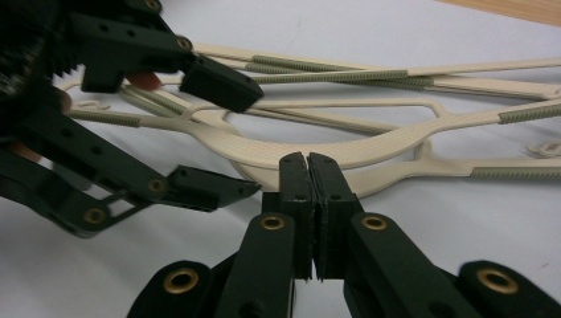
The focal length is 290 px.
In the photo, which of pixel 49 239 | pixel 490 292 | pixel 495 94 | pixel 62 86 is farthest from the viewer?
pixel 62 86

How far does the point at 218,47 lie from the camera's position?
273 mm

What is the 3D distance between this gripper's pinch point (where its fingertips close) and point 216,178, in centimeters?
3.9

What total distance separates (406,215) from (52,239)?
225 millimetres

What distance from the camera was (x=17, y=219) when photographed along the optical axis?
0.646 ft

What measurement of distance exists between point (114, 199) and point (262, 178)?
0.091 meters

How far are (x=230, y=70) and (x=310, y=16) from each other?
0.605 ft

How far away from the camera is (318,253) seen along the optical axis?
0.080 metres

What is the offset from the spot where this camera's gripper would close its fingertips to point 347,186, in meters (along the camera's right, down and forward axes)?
(0.010, 0.001, -0.031)

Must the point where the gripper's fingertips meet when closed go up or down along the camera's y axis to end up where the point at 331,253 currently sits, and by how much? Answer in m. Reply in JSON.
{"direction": "down", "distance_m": 0.019}

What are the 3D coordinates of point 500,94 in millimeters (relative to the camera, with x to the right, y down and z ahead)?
(162, -47, 210)

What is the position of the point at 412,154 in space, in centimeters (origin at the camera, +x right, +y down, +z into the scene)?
(8.9, -0.3, 19.3)

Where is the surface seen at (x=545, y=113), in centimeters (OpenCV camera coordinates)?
(13.7, -2.3, 14.7)

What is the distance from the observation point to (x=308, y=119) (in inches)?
8.54

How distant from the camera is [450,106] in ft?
0.693

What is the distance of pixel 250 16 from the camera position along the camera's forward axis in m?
0.308

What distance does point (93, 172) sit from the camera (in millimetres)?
106

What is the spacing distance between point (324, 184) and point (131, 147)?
191mm

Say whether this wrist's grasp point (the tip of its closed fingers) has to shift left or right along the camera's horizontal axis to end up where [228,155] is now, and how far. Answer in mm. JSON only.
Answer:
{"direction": "left", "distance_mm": 34}

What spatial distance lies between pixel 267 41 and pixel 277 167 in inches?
7.62

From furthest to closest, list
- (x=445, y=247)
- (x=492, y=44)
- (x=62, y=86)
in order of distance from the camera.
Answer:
(x=62, y=86), (x=492, y=44), (x=445, y=247)

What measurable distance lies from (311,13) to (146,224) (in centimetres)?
25.4

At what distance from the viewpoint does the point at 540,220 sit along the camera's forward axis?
0.525 feet

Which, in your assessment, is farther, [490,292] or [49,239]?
[49,239]

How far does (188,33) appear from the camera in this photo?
30.2cm

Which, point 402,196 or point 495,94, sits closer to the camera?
point 402,196

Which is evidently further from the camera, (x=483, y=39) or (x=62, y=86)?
(x=62, y=86)
